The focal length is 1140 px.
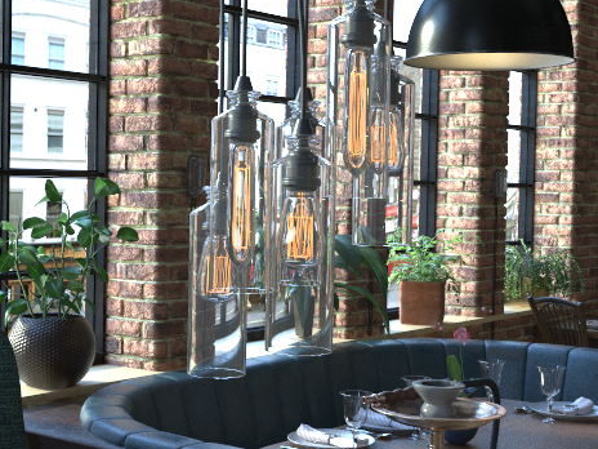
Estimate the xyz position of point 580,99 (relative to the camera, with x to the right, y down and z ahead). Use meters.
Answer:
(1.64, -0.73, 6.88)

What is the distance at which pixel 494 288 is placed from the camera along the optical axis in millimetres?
6025

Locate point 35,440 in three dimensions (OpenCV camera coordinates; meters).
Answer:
(-0.71, 0.58, 3.00)

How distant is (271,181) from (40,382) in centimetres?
237

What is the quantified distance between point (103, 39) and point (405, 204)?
8.86 feet

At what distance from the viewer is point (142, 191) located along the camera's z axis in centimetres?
391

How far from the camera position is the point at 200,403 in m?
3.79

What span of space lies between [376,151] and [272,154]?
127mm

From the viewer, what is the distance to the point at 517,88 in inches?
270

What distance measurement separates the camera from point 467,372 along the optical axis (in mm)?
4834

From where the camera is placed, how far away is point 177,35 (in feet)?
12.8

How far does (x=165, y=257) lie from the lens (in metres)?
3.90

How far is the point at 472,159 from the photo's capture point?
588cm

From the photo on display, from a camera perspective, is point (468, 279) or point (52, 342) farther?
point (468, 279)

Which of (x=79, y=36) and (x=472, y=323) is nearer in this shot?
(x=79, y=36)

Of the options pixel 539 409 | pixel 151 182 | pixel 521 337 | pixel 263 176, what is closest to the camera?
pixel 263 176

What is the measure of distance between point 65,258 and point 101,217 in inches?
16.3

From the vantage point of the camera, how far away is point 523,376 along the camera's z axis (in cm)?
480

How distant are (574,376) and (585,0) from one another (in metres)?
2.98

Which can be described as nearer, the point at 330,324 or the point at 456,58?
the point at 330,324

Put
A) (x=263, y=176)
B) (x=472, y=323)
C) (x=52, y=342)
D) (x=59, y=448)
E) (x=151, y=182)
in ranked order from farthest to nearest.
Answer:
(x=472, y=323) → (x=151, y=182) → (x=52, y=342) → (x=59, y=448) → (x=263, y=176)

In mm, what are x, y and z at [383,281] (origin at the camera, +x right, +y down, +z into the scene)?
(345, 237, 4763)

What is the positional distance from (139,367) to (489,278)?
8.39 feet
